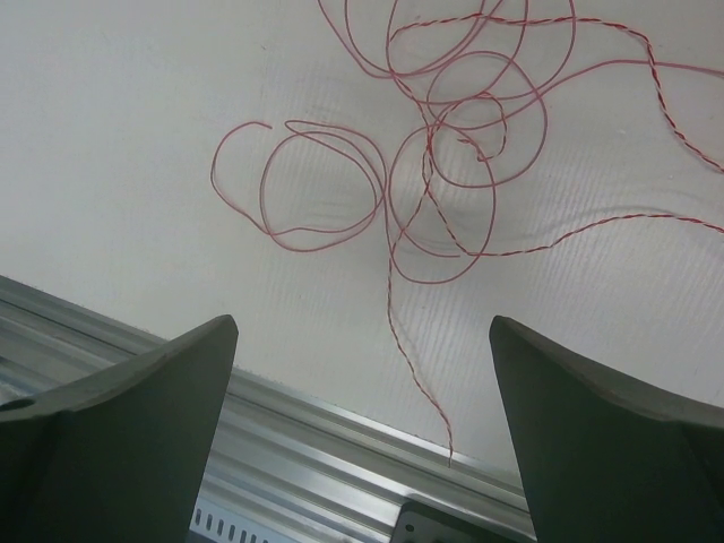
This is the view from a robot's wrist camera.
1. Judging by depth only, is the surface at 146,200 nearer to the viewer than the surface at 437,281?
No.
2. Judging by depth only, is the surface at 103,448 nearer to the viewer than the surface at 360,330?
Yes.
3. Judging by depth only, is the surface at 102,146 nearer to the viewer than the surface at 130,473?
No.
